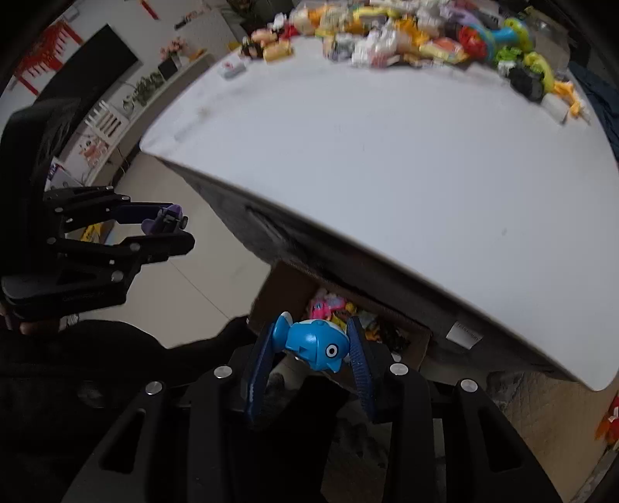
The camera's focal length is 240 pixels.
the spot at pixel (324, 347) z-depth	10.0 cm
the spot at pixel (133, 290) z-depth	122.4 cm
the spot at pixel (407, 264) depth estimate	14.0 cm
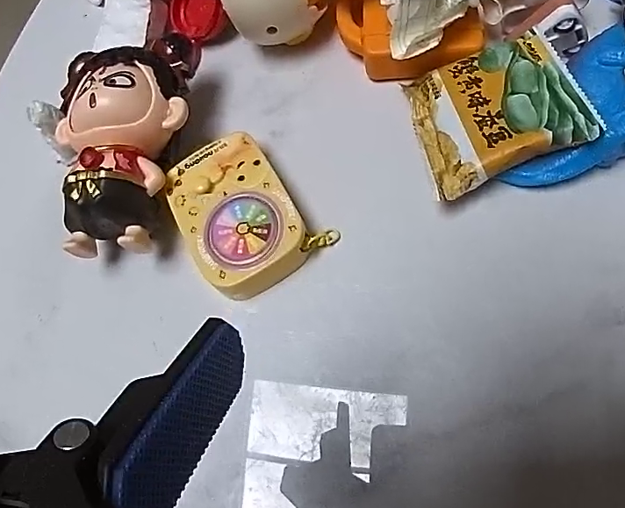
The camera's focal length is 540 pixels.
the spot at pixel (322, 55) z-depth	25.6 cm
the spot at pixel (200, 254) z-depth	20.8 cm
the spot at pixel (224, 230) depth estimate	21.0 cm
